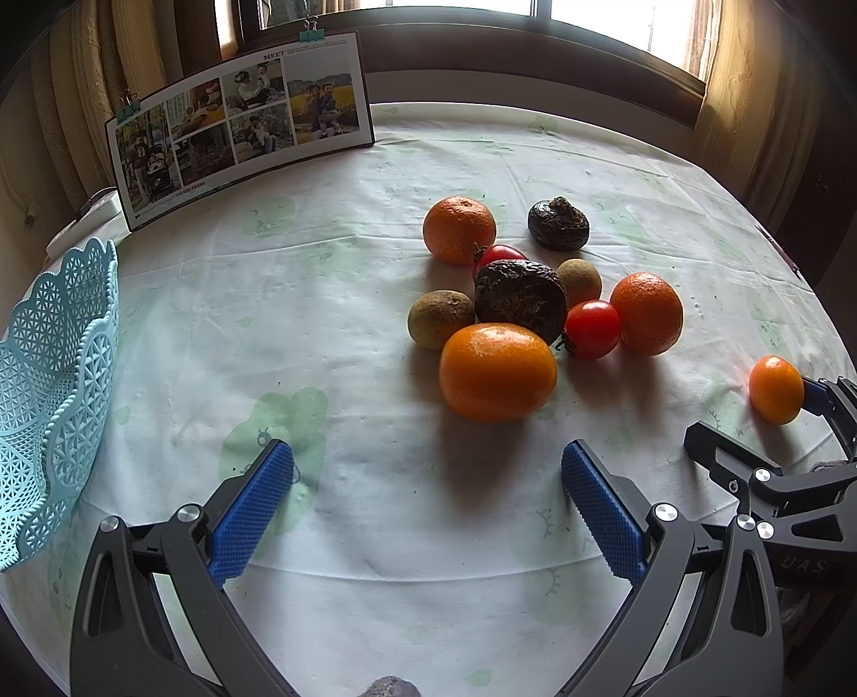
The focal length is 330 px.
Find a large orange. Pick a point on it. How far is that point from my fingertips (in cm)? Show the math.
Where the fingertips would meet: at (424, 437), depth ≈ 13.1 cm
Large orange: at (498, 371), depth ≈ 10.0 cm
Ahead = object depth - fingertip depth = 10.0 - 13.1 = -3.1 cm
Right of the fingertips ≈ 2.3 cm
Down from the fingertips ≈ -2.9 cm
Distance = √(ahead² + right² + down²) = √((-3.1)² + 2.3² + (-2.9)²) = 4.8 cm
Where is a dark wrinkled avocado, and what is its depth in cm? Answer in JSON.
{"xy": [519, 291], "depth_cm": 11.6}
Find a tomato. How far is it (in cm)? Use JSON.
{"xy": [593, 325], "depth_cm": 12.4}
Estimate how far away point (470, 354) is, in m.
0.10
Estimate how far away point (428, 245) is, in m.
0.17
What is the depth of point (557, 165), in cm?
27.1
